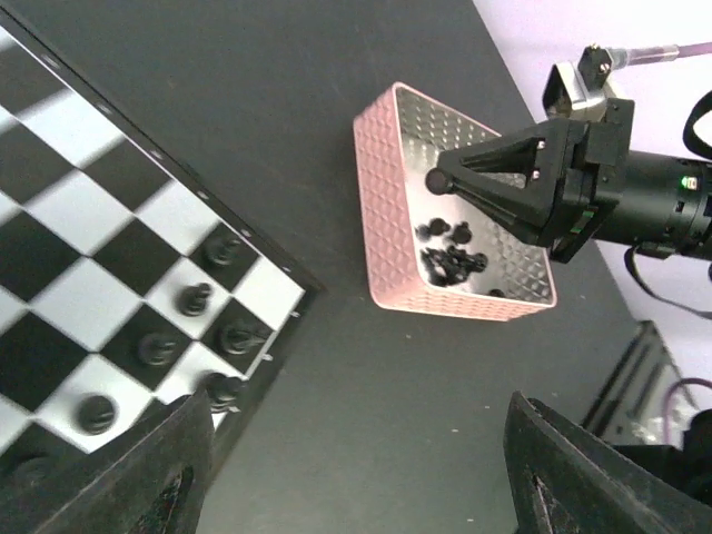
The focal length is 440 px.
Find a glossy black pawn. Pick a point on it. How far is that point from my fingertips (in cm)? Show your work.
Where the fingertips would meet: at (360, 420), depth ≈ 9.6 cm
Glossy black pawn: at (157, 347), depth ≈ 19.8 cm
Forward = object depth - fingertip depth = 19.8 - 9.6 = 10.2 cm
Right of the fingertips ≈ -9.2 cm
Down from the fingertips ≈ 0.2 cm
Total distance = sqrt(forward^2 + right^2 + down^2) = sqrt(10.2^2 + (-9.2)^2 + 0.2^2) = 13.7 cm
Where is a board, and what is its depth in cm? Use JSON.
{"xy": [145, 297], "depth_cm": 20.8}
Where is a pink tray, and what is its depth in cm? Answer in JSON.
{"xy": [431, 127], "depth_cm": 39.0}
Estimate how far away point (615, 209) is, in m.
0.243
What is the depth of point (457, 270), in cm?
36.7
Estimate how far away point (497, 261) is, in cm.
42.8
